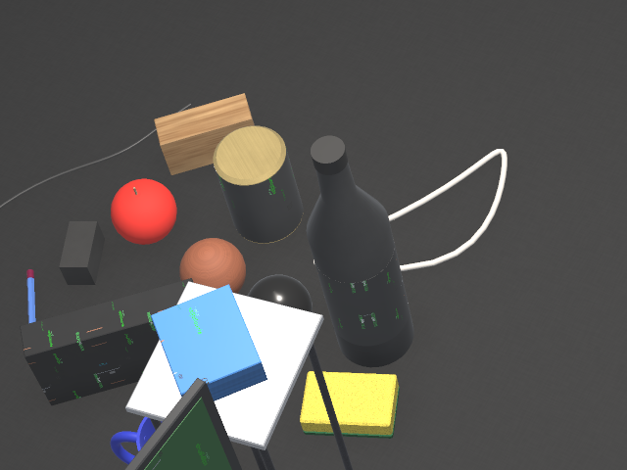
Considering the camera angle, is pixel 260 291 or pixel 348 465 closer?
pixel 348 465

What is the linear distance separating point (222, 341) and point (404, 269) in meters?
0.44

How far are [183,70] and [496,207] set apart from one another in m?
0.41

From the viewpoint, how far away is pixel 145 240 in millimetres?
1951

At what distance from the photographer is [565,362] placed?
1819mm

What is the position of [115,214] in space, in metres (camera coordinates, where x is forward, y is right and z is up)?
(1.949, -0.203, 0.021)

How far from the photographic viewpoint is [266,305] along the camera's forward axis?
154.6cm

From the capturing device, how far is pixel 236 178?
6.143 ft

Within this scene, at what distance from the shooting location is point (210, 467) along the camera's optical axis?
1.42 meters

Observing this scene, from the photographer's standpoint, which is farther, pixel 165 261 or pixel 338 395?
pixel 165 261

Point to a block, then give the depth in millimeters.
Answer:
(81,253), 1949 millimeters

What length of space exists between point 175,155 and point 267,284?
0.750 ft

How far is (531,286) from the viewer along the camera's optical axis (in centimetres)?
187.5

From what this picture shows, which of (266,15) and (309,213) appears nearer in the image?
(309,213)

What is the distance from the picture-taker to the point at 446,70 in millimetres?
2050

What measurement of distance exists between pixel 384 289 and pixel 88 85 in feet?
1.75

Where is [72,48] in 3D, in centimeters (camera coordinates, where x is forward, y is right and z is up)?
(215.9, -27.3, 21.2)

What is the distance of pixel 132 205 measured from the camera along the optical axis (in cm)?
193.7
